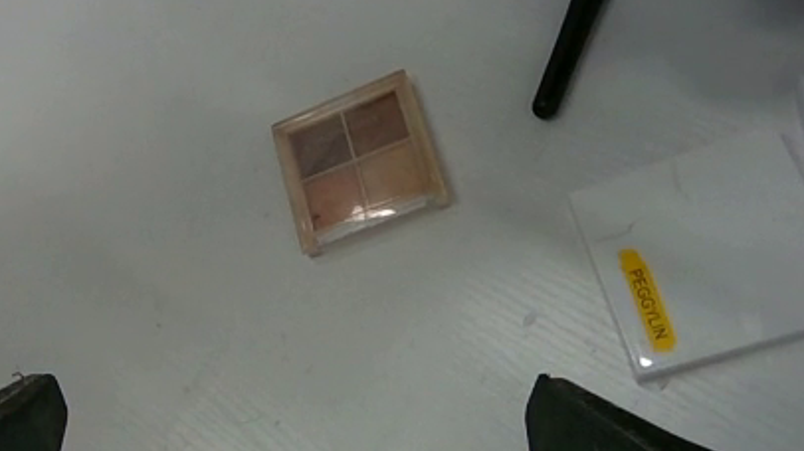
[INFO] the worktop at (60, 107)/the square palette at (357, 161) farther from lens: The worktop.
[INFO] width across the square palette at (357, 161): 0.068 m.
